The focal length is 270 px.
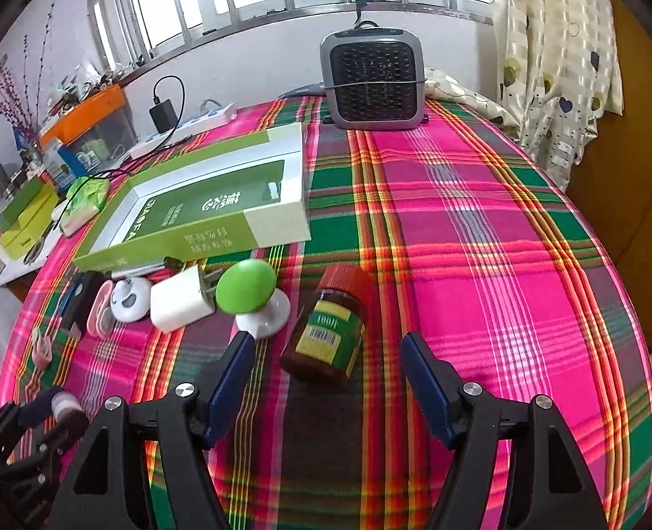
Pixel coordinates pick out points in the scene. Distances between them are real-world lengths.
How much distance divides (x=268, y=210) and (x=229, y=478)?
0.153 m

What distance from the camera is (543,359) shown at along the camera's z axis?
0.101 metres

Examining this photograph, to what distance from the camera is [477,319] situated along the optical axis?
0.412 ft

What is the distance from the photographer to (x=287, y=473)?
9.1 centimetres

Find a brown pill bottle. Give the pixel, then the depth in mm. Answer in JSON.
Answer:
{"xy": [328, 335], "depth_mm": 103}

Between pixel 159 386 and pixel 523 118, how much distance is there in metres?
0.713

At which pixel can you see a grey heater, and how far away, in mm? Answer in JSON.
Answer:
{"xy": [372, 85], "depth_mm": 242}

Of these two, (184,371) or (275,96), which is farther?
(275,96)

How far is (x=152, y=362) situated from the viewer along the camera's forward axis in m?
0.136

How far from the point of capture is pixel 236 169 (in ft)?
0.887

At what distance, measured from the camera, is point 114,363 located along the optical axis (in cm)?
13.7

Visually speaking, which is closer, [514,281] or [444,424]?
[444,424]

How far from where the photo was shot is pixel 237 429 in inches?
4.21

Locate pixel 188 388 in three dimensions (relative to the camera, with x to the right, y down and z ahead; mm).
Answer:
(-44, 39, 69)

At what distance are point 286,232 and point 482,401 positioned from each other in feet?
0.486

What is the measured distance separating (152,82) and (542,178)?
0.876 m

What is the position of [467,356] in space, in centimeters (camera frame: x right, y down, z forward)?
(7.1, 4.6, 11.4)

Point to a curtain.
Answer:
[555,65]

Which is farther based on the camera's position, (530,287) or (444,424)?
(530,287)

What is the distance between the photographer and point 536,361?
10.1 cm

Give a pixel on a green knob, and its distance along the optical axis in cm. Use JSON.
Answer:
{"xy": [246, 288], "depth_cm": 12.6}
